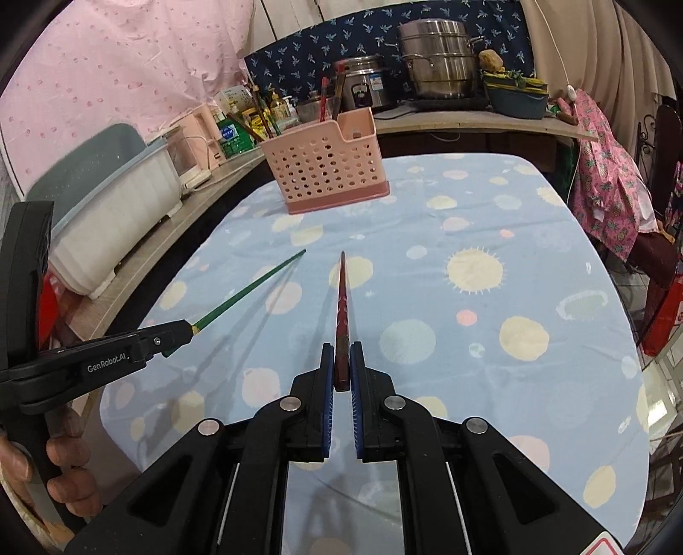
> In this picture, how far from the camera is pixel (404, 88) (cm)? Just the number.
101.1
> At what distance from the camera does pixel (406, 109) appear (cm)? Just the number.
86.9
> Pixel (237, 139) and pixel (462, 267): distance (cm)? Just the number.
93.0
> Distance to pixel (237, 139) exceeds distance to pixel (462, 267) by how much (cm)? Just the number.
56.0
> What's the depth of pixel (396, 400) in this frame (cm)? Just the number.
7.4
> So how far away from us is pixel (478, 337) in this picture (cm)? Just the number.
20.1
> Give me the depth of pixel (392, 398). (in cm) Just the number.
7.5
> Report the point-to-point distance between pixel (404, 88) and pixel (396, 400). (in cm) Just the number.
141.1
